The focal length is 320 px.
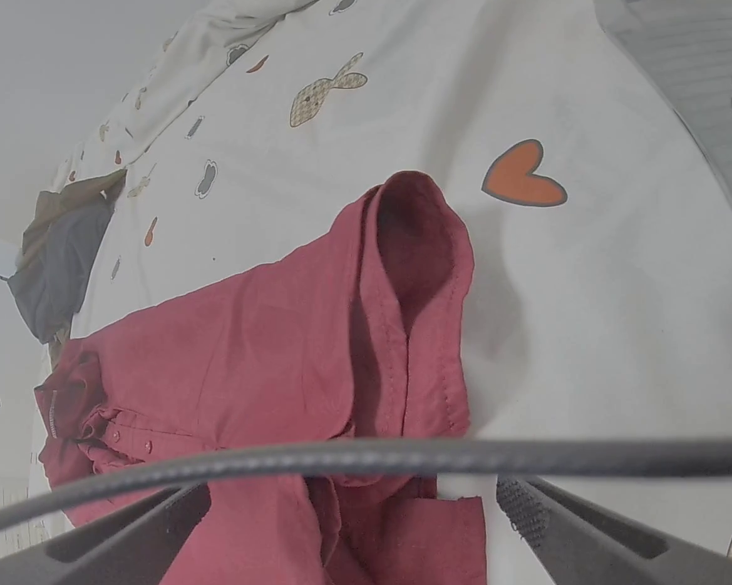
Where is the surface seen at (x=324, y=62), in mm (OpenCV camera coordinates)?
(-37, -218, 274)

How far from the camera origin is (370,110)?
210mm

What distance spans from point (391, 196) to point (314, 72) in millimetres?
249

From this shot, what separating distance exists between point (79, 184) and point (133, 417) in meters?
0.694

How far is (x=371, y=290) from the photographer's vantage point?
106mm

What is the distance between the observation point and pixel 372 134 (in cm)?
19.9

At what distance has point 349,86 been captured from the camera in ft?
0.768

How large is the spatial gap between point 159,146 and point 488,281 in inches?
26.94

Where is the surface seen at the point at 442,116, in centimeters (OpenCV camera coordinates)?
(4.3, -10.0, 17.2)

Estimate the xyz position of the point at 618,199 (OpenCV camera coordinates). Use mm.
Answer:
(101, -40, 110)

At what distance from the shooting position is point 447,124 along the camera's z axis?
6.62 inches

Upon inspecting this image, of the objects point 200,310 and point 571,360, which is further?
point 200,310

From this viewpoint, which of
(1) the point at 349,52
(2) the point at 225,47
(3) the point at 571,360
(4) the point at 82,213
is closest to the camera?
(3) the point at 571,360

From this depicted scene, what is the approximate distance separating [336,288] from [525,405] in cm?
8.1

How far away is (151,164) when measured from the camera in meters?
0.534

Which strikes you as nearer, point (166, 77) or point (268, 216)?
point (268, 216)

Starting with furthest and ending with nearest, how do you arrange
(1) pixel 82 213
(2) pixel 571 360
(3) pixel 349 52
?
(1) pixel 82 213
(3) pixel 349 52
(2) pixel 571 360

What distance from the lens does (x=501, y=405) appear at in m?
0.111

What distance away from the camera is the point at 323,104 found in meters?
0.245

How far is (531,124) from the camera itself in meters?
0.142

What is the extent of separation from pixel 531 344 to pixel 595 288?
32 millimetres

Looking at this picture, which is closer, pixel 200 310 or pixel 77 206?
pixel 200 310

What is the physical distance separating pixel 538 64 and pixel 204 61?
1.870 ft
